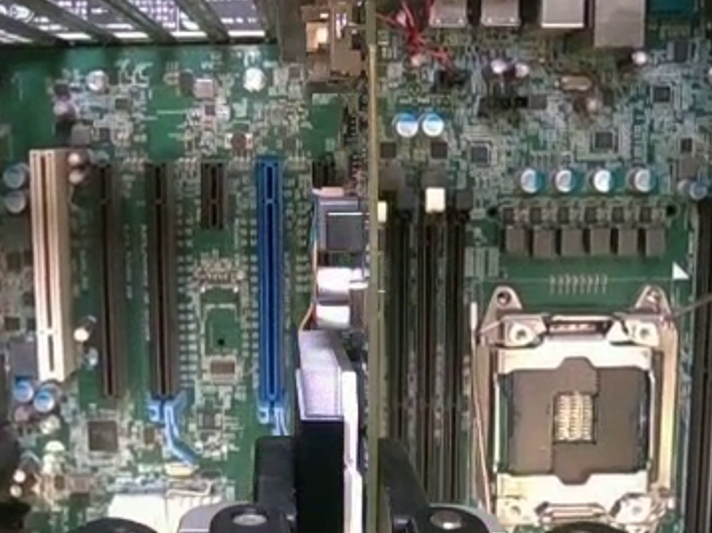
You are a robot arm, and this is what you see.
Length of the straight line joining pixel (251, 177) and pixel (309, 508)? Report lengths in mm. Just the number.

163

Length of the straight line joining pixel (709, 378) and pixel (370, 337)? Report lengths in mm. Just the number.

200

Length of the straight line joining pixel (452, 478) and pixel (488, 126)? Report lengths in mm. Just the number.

134

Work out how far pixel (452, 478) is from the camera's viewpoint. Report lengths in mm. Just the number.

311

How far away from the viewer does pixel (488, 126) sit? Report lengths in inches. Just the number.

11.5

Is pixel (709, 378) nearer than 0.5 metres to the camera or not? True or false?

true

